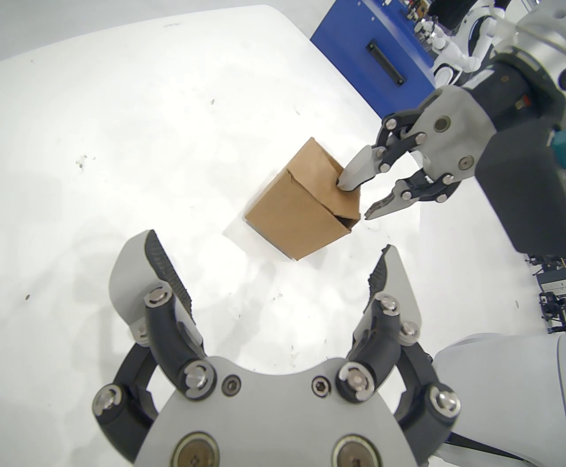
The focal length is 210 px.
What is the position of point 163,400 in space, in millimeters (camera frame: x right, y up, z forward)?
(-83, -121, 150)

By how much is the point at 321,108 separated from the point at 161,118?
321 millimetres

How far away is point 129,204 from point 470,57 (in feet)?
8.30

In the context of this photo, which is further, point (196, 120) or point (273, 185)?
point (196, 120)

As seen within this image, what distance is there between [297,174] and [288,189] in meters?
0.02

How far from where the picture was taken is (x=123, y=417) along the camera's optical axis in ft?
0.19

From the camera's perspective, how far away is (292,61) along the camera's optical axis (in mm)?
431

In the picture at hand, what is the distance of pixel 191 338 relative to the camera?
7.4 cm

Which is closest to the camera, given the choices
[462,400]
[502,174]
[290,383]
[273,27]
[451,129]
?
[290,383]

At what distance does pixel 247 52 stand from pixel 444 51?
2.12 meters

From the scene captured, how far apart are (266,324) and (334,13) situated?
2.477ft

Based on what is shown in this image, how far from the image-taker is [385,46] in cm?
51.3

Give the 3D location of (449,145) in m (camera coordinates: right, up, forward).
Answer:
(0.135, 0.073, 0.157)

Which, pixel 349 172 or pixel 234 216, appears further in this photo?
pixel 234 216

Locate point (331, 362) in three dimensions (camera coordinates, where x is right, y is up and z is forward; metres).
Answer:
(0.017, -0.037, 0.061)

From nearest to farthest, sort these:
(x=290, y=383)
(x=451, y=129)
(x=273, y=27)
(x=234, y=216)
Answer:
1. (x=290, y=383)
2. (x=451, y=129)
3. (x=234, y=216)
4. (x=273, y=27)

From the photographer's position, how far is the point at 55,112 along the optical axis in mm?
174

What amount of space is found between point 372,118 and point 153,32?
0.51 metres

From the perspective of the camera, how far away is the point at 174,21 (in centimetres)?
29.2

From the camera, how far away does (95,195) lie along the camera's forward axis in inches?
6.77

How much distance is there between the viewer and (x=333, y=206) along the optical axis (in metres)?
0.19

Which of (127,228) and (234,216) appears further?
(234,216)

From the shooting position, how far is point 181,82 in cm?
26.0
